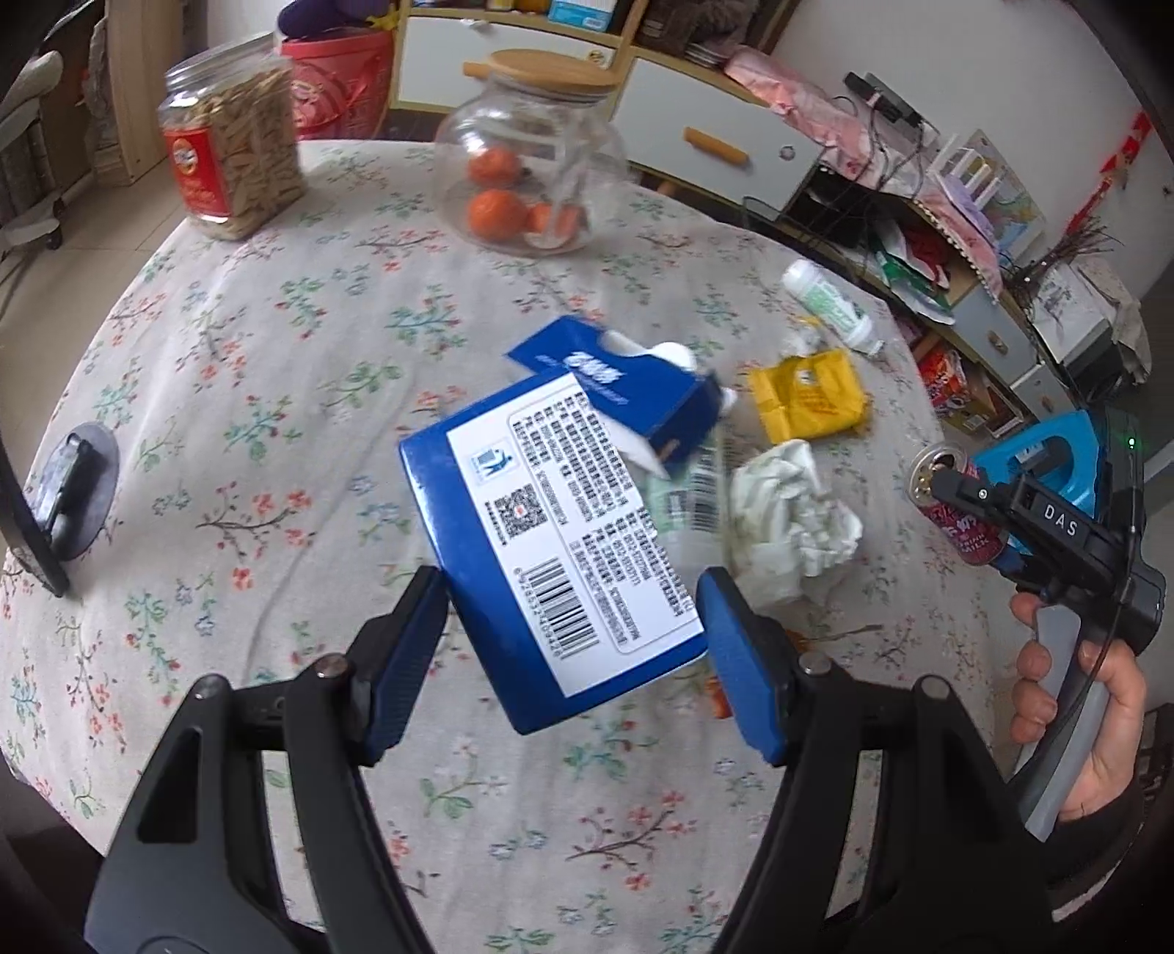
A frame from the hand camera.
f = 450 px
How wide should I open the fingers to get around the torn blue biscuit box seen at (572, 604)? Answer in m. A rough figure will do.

0.05 metres.

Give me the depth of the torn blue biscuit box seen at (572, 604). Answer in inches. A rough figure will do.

4 inches.

